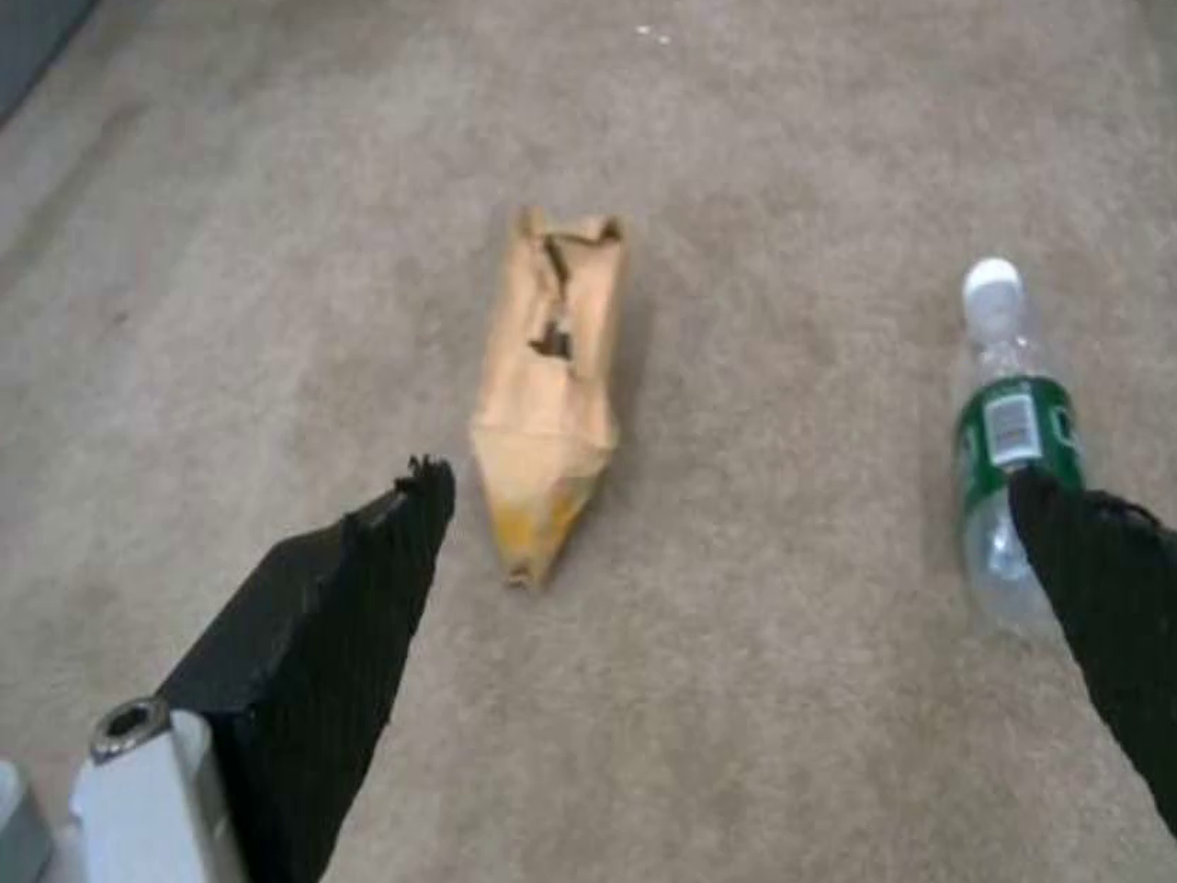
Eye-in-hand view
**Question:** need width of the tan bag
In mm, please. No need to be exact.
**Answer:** 72

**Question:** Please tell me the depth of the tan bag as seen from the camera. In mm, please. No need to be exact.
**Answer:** 375

